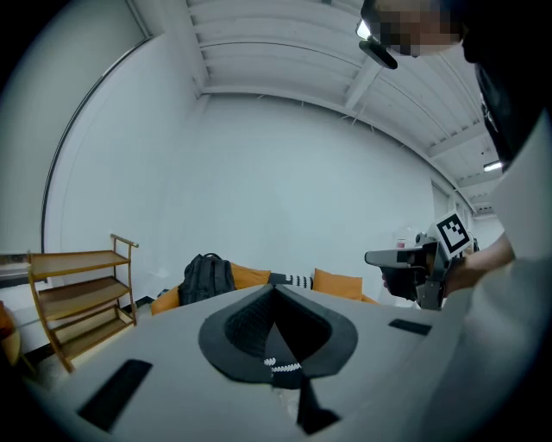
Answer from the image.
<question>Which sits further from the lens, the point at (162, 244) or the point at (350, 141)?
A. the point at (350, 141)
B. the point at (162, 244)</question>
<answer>A.</answer>
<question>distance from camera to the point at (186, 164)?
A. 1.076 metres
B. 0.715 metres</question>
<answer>A.</answer>
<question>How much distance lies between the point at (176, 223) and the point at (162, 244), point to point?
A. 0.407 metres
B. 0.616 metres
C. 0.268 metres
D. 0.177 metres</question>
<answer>C.</answer>
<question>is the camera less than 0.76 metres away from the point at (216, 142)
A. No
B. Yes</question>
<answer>A.</answer>
